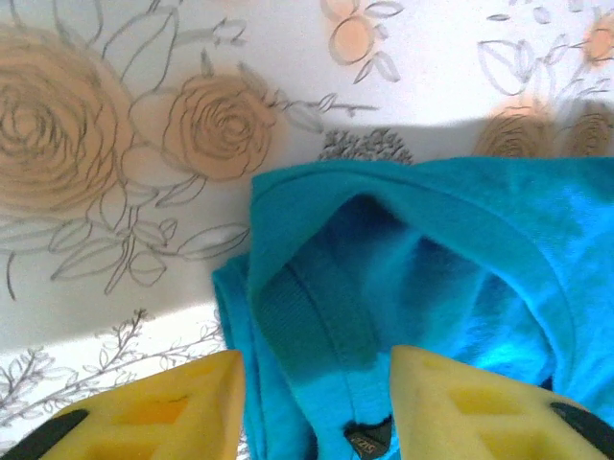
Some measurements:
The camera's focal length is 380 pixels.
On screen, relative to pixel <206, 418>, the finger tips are higher.
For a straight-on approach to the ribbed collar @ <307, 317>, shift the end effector 0.3 cm left and 0.8 cm up.
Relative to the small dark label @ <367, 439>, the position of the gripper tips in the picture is higher.
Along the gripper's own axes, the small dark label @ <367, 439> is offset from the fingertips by 1.5 cm right, 3.3 cm down and 0.4 cm forward.
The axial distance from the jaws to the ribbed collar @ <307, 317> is 1.0 cm.
